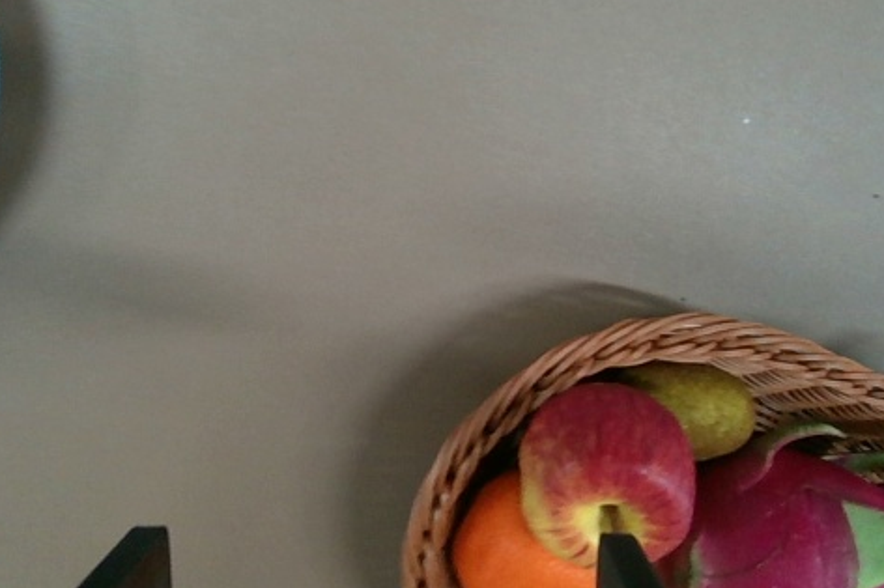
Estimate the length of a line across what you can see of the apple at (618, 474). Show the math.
Physical size ≈ 6.6 cm
Edges: (520, 474), (694, 474)
Apparent size = 694 - 520 = 174 px
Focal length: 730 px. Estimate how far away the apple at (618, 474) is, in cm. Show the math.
Distance from the camera = focal length · physical size / apparent size = 730 · 6.6 / 174 = 27.7 cm
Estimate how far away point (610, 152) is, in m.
0.35
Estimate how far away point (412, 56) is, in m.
0.33
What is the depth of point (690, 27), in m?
0.34
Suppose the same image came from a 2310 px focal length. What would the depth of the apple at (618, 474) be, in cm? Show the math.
Distance from the camera = focal length · physical size / apparent size = 2310 · 6.6 / 174 = 87.6 cm
